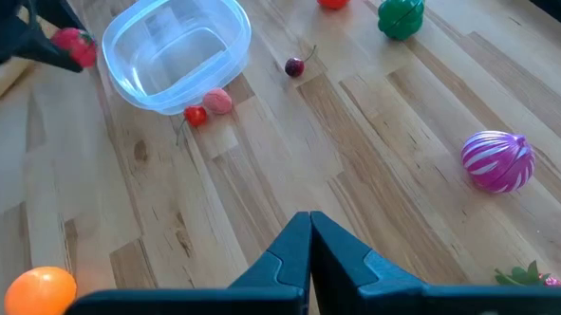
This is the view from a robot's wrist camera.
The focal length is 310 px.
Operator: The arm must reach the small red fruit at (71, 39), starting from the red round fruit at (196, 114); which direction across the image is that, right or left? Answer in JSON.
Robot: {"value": "left"}
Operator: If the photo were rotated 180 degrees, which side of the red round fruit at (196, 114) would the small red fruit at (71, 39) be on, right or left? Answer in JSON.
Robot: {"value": "right"}
